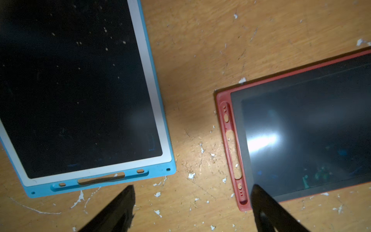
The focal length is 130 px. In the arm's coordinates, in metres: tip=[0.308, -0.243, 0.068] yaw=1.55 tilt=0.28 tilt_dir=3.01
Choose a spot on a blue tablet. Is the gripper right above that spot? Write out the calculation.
Blue tablet: pixel (80, 90)
Where the gripper would land: (187, 153)
Error right in the image ≈ -0.108 m
Error up in the image ≈ 0.068 m
Image right, in the arm's axes = (cos(yaw), sin(yaw)) = (cos(1.55), sin(1.55)) = (0.021, 1.000)
Image up, in the arm's axes = (-sin(yaw), cos(yaw)) = (-1.000, 0.021)
Move = error right × image right + error up × image up = -0.108 × (0.021, 1.000) + 0.068 × (-1.000, 0.021) = (-0.070, -0.107) m
Target = tip + move = (0.308, -0.243) + (-0.070, -0.107) = (0.238, -0.350) m
Distance to move = √((-0.070)² + (-0.107)²) = 0.128 m
Lined up (within 0.02 m)? 0.128 ≥ 0.02, so no
